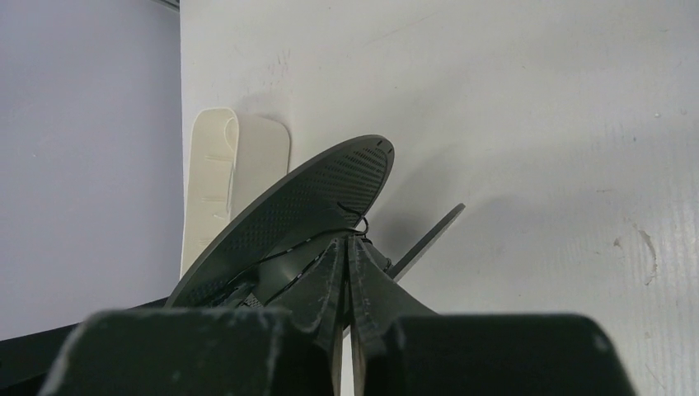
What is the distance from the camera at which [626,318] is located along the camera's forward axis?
0.232m

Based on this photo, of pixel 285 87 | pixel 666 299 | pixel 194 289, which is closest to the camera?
pixel 194 289

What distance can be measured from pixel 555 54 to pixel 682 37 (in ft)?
0.231

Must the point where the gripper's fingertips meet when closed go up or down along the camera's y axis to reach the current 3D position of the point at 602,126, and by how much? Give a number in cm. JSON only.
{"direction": "up", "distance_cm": 6.7}

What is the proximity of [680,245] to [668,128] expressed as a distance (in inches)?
2.93

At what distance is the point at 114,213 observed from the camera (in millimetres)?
586

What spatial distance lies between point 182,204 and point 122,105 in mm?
198

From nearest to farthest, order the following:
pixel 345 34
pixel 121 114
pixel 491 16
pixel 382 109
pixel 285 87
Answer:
pixel 491 16 < pixel 382 109 < pixel 345 34 < pixel 285 87 < pixel 121 114

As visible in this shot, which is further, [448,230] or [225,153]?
[225,153]

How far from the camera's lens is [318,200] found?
0.197 meters

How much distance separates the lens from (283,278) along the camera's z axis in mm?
208

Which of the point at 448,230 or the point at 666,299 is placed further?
the point at 448,230

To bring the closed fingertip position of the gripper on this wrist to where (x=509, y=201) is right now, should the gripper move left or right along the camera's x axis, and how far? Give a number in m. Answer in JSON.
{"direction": "right", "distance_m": 0.132}

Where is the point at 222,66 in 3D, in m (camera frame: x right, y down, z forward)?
(-0.191, -0.202, 0.548)

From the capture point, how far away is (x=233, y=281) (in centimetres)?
18.9

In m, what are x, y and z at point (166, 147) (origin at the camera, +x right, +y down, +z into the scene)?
(-0.336, -0.093, 0.664)

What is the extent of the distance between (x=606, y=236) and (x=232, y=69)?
1.653 ft

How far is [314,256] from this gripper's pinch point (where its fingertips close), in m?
0.074

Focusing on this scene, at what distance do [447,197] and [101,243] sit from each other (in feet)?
1.812

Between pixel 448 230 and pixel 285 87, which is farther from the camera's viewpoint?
pixel 285 87

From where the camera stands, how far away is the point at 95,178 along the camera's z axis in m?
0.571

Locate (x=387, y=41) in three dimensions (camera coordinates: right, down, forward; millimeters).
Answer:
(42, -157, 358)

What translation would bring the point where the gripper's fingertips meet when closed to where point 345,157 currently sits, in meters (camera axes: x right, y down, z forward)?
(0.001, -0.039, 0.039)

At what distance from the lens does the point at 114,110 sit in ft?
1.979

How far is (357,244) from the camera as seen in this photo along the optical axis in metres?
0.131

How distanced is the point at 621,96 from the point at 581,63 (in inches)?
1.42

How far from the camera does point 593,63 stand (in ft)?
0.816
